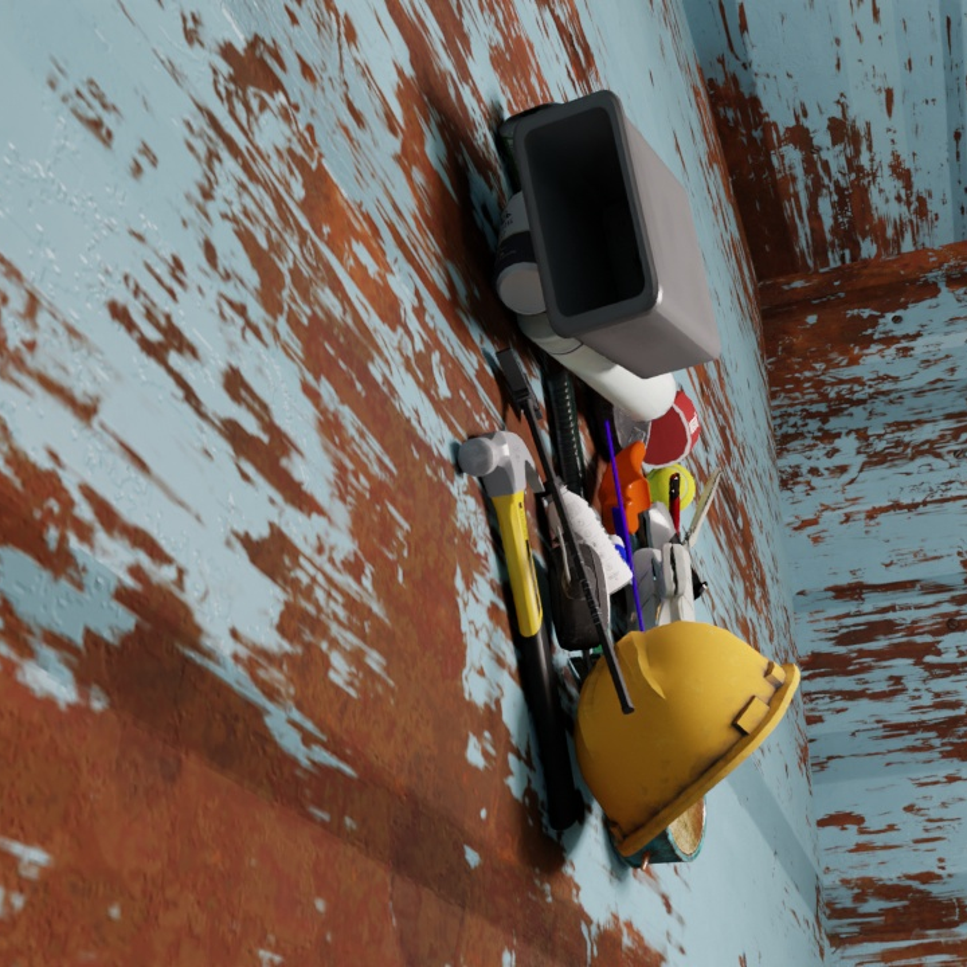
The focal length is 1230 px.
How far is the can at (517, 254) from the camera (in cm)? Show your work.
Edges: (510, 197), (533, 315)
Actual size across the view ≈ 10.8 cm
Size in pixels = sqrt((533 - 510)^2 + (315 - 197)^2) = 120 px
Depth = focal length * actual size / size in pixels = 1230 * 10.8 / 120 = 110.7 cm
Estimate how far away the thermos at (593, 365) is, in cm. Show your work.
Edges: (518, 323), (675, 399)
Actual size across the view ≈ 17.1 cm
Size in pixels = sqrt((675 - 518)^2 + (399 - 323)^2) = 174 px
Depth = focal length * actual size / size in pixels = 1230 * 17.1 / 174 = 120.9 cm
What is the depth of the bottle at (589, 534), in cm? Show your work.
Edges: (546, 508), (619, 590)
Actual size across the view ≈ 9.9 cm
Size in pixels = sqrt((619 - 546)^2 + (590 - 508)^2) = 110 px
Depth = focal length * actual size / size in pixels = 1230 * 9.9 / 110 = 110.7 cm
